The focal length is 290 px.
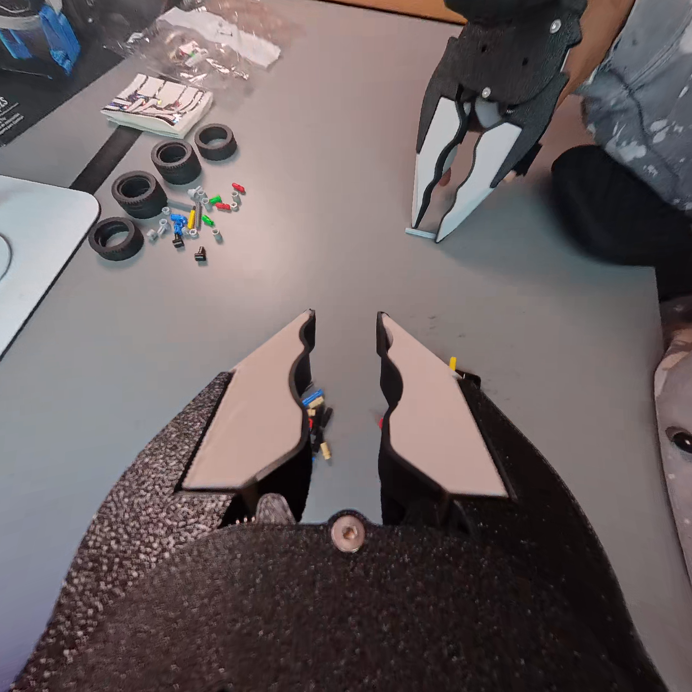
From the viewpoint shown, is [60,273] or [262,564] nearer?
[262,564]

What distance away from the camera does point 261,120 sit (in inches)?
13.87

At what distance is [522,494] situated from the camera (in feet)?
0.20

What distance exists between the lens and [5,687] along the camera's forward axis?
17.2 cm

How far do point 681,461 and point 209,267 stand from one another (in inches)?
16.08

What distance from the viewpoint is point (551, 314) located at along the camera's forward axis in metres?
0.27

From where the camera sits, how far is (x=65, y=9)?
323mm

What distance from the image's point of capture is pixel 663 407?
0.23 metres

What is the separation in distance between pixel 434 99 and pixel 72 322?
36.1 centimetres

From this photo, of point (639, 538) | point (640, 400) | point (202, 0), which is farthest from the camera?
point (202, 0)

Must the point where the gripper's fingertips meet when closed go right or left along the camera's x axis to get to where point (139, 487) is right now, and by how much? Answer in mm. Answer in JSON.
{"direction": "left", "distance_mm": 44}

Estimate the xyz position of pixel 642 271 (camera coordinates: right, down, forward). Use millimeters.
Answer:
(294, -74, 288)

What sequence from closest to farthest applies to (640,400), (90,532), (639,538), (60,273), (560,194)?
(90,532)
(639,538)
(640,400)
(60,273)
(560,194)

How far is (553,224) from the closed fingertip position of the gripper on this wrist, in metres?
0.29

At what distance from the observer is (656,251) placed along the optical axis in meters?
0.28

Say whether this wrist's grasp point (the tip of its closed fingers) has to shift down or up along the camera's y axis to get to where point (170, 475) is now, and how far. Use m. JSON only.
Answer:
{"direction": "down", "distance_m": 0.043}

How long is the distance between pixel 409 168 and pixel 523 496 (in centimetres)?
35.9

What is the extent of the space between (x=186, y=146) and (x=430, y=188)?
0.26 m

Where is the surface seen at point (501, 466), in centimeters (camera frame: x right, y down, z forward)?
(3.6, 2.8, 6.7)

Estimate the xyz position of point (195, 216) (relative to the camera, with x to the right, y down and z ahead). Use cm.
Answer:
(-15.3, -13.1, 29.5)

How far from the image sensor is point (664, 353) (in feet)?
0.85

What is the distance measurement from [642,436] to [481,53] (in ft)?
1.03

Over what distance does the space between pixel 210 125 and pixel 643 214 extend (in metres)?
0.47

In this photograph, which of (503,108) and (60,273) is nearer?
(503,108)

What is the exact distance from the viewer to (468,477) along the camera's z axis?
65 mm

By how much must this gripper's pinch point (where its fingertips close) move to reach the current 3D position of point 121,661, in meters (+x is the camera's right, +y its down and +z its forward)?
(-0.030, 0.056, -0.114)
